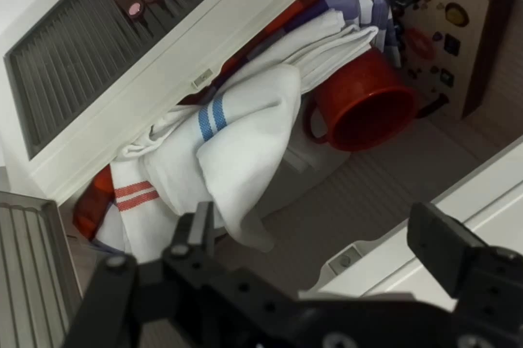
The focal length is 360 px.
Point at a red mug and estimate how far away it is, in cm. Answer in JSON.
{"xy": [376, 116], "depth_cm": 36.6}
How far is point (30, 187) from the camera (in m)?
0.36
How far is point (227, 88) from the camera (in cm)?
34.2
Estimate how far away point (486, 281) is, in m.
0.10
